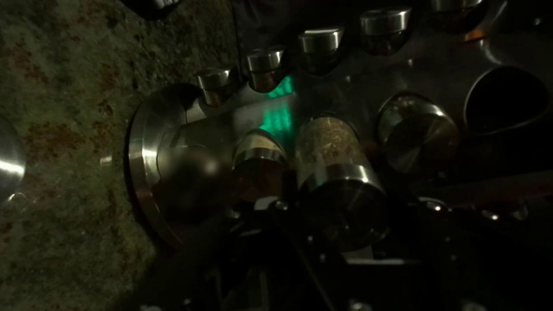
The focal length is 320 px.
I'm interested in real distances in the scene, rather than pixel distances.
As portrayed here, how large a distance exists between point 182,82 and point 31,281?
25.6 centimetres

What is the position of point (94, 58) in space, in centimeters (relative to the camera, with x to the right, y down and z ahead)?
(-16.0, -8.6, 27.5)

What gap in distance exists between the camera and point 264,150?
0.737ft

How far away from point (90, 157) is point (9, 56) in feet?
0.276

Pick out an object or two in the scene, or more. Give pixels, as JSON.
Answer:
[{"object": "glass bottle", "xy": [325, 147]}]

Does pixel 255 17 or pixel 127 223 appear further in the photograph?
pixel 255 17

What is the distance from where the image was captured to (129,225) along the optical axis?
0.274 m

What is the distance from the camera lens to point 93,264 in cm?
23.7

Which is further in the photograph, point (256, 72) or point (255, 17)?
point (255, 17)

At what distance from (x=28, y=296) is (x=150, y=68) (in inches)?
9.14

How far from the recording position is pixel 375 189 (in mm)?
141

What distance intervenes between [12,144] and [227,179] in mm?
148

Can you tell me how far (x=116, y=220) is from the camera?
0.263 metres

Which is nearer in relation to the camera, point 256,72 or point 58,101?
point 58,101

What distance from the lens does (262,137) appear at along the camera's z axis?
242 mm

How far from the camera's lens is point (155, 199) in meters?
0.276

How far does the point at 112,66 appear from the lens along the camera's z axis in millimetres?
292

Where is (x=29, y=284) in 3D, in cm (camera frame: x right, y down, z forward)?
(-15.5, 8.0, 19.7)
